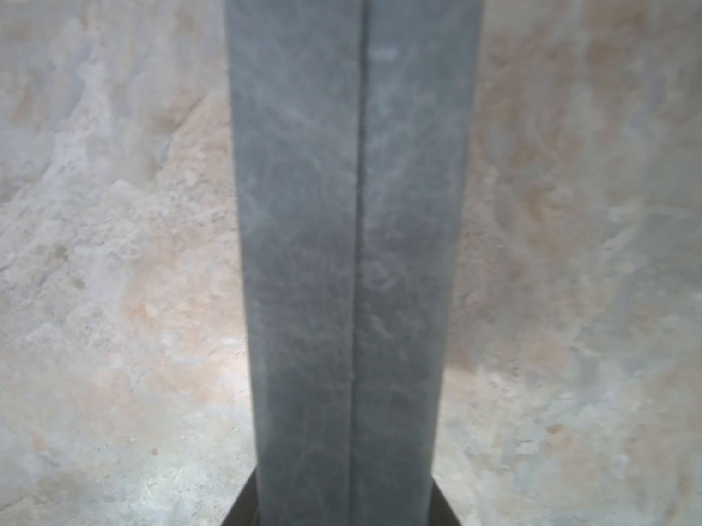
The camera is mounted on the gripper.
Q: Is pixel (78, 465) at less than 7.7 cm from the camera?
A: No
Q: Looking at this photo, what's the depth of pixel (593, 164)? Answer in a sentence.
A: Its depth is about 10 cm.
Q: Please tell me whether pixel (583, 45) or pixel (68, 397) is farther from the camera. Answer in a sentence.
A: Pixel (68, 397) is further away.
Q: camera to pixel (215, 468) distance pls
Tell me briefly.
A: Roughly 15 cm from the viewpoint.
